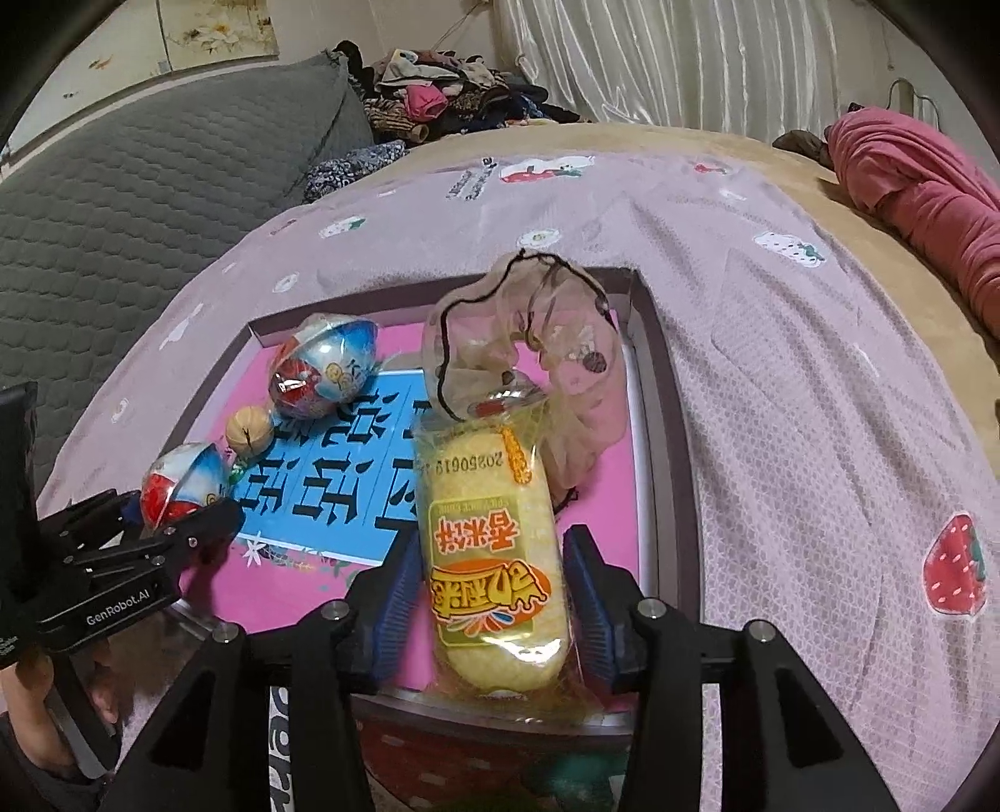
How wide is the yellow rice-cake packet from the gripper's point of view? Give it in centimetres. 3.9 cm
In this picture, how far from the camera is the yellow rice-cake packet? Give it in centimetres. 10.7 cm
